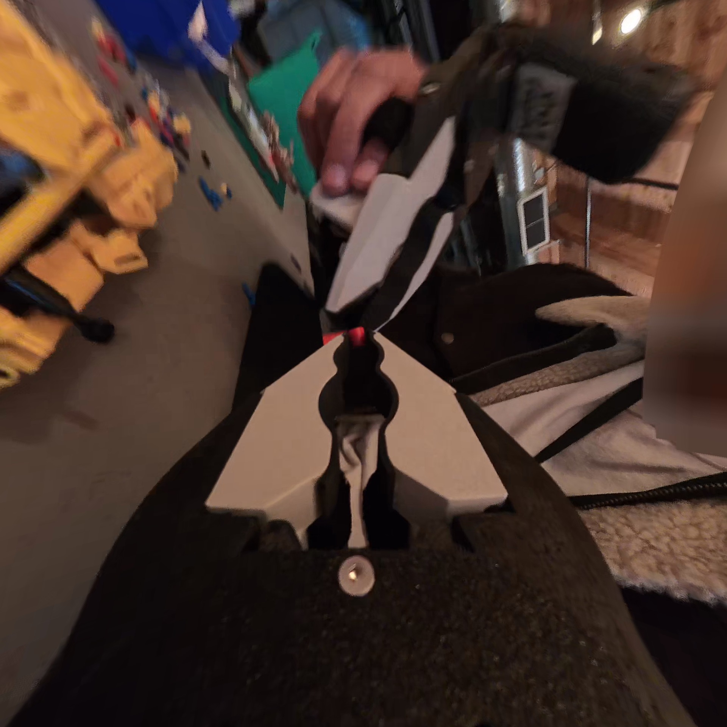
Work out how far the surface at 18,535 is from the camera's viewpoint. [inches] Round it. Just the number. 3
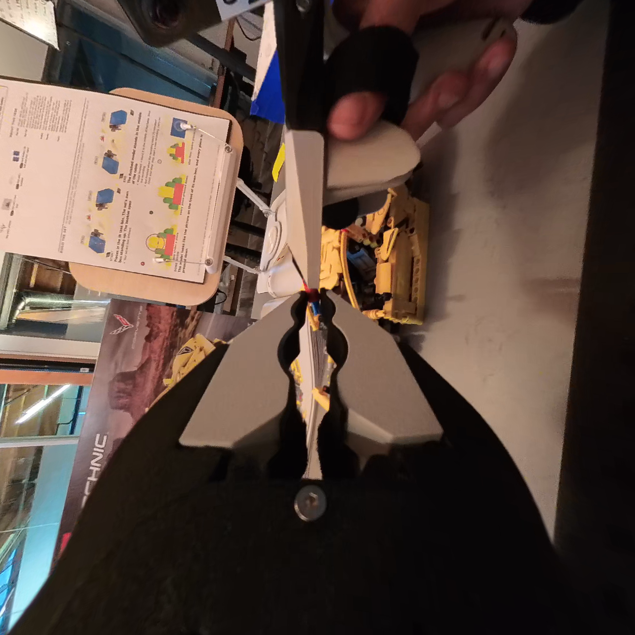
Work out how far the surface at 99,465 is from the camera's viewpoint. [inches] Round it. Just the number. 15
